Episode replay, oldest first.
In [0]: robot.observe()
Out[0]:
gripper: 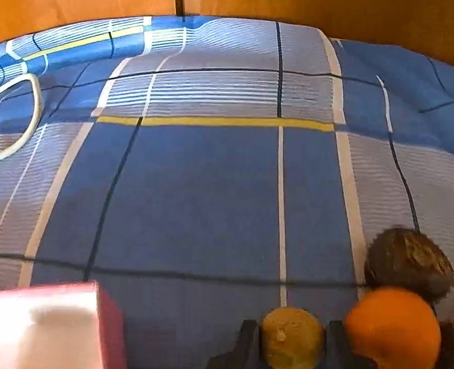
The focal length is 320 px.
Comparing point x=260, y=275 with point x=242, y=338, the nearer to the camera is point x=242, y=338.
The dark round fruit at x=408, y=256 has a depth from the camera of 0.119 metres.
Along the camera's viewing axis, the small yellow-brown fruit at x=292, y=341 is 0.100 metres out.
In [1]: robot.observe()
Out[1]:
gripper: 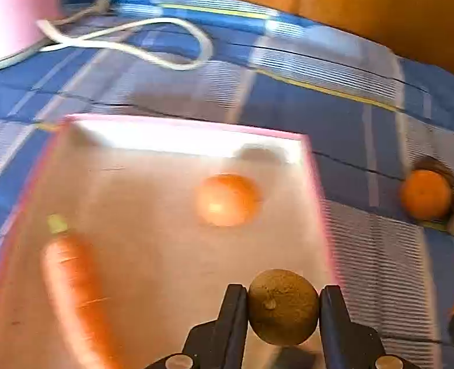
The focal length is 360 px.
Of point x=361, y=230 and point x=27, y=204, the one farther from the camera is point x=361, y=230.
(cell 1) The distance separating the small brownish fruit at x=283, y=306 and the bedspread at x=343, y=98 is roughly 0.307 metres.
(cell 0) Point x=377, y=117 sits 0.204 metres from the camera.
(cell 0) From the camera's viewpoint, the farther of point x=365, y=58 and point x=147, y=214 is point x=365, y=58.
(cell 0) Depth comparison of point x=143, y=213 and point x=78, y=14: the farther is point x=78, y=14.
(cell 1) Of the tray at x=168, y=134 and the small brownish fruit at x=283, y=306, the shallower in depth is the small brownish fruit.
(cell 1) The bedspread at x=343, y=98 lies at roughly 0.364 metres from the camera.
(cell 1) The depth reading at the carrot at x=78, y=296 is 0.163 metres.
